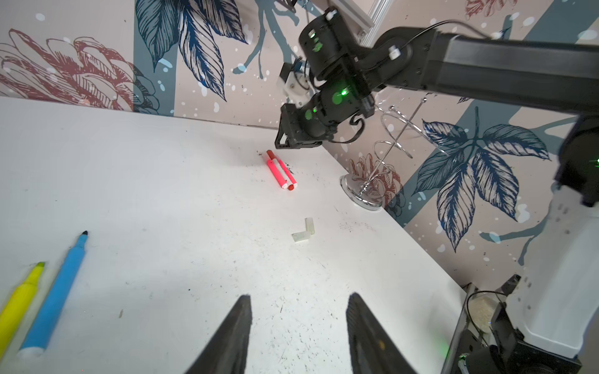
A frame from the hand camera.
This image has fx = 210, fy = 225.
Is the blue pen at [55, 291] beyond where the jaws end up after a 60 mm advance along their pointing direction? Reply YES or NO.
YES

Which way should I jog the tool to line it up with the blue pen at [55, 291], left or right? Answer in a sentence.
From the hand's current position, the blue pen at [55, 291] is to the left.

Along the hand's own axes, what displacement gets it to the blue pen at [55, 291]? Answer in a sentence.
The hand-frame displacement from the fingertips to the blue pen at [55, 291] is 237 mm left, 95 mm down and 81 mm forward.

